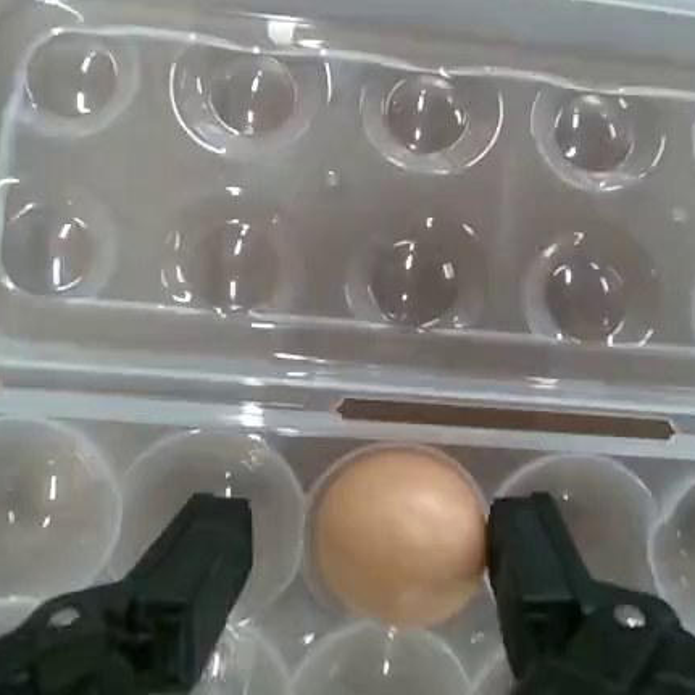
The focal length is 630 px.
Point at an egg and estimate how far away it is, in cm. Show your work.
Position in the image: (400, 516)
Edges: (399, 449), (399, 624)
Size in pixels = 624 - 449 = 175 px
Actual size ≈ 4.1 cm
Depth = focal length · actual size / size in pixels = 630 · 4.1 / 175 = 14.8 cm
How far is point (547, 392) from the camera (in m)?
0.156
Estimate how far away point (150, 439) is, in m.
0.156
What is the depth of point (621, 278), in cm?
17.1
